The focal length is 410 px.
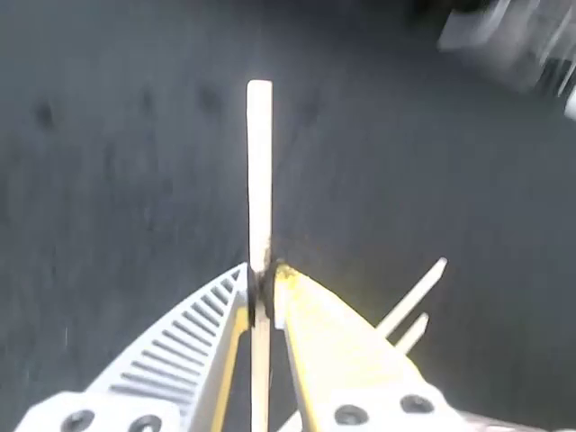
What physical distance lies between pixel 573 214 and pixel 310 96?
0.748 feet

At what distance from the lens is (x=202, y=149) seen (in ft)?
0.960

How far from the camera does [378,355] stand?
91mm

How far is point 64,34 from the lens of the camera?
11.76 inches

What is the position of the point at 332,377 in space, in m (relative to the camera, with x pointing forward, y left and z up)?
(0.084, -0.011, -0.034)

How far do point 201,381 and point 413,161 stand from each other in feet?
0.892

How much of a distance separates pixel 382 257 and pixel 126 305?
174 millimetres

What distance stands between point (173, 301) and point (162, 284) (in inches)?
0.52

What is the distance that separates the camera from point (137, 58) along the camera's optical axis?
303 mm

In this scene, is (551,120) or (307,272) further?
(551,120)

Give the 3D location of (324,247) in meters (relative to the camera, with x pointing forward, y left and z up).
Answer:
(0.287, -0.033, -0.026)

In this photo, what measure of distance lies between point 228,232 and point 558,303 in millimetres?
247

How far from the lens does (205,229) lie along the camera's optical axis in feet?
0.910

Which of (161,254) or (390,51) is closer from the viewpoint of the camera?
(161,254)

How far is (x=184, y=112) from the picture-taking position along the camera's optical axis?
0.978 ft

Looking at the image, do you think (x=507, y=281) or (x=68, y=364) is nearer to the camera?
(x=68, y=364)

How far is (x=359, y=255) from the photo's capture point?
0.949 ft

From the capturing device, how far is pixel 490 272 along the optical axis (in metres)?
0.301

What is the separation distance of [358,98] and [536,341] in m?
0.221

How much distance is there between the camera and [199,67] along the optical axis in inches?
12.17

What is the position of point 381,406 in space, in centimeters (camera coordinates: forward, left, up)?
(7.4, -1.9, -3.5)
